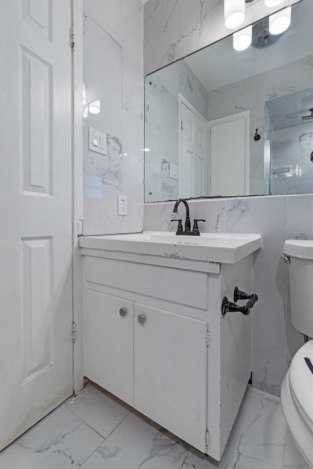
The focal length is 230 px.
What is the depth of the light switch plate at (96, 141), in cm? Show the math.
Edges: (88, 127), (105, 155)
Actual span ≈ 18.1 cm
Apparent span = √((105 - 88)² + (155 - 127)²) = 33 px
Distance from the camera = focal length × actual span / apparent span = 230 × 18.1 / 33 = 126.2 cm
